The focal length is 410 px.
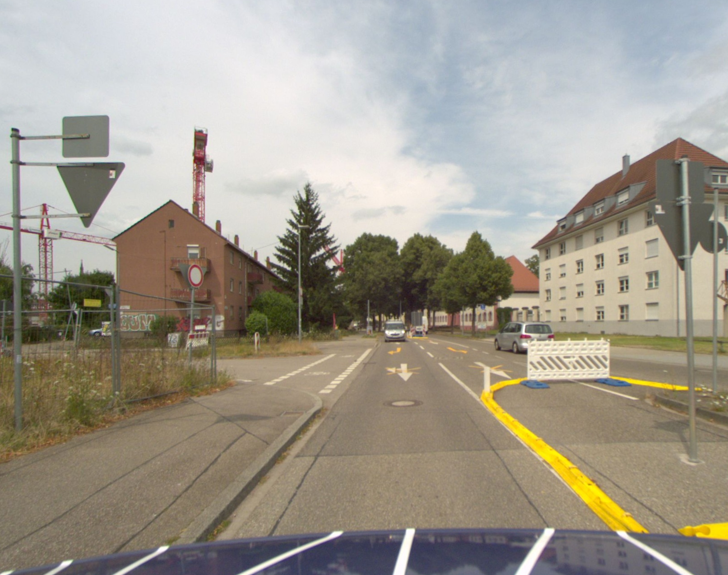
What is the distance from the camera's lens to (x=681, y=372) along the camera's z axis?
39.5ft

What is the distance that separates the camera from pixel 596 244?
41.0 meters

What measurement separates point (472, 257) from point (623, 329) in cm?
1620

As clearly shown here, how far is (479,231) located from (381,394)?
121 feet

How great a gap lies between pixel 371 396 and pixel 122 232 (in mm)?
38651

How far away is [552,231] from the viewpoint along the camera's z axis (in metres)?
53.0

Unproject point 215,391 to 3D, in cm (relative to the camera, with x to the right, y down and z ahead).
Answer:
(-324, 236, 945)

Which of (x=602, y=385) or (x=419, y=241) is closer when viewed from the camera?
(x=602, y=385)

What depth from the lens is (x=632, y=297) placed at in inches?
1379

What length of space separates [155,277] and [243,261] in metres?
9.51

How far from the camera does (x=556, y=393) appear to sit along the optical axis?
890 cm

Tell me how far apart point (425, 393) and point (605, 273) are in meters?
37.9

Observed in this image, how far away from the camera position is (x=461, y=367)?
49.0 ft

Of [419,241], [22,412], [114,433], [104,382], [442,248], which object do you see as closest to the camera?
[22,412]

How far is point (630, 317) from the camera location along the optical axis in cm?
3513

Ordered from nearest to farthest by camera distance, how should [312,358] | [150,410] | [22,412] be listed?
[22,412], [150,410], [312,358]

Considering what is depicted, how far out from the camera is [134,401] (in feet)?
23.7

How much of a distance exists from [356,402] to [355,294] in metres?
54.8

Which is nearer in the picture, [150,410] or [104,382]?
[104,382]

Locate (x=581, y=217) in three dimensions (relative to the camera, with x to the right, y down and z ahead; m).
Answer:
(24.57, -7.82, 44.28)

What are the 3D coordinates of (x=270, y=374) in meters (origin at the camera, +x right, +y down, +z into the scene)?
(-3.20, 3.09, 14.76)

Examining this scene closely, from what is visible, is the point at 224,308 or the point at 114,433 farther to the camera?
the point at 224,308

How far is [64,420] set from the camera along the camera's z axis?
578 cm
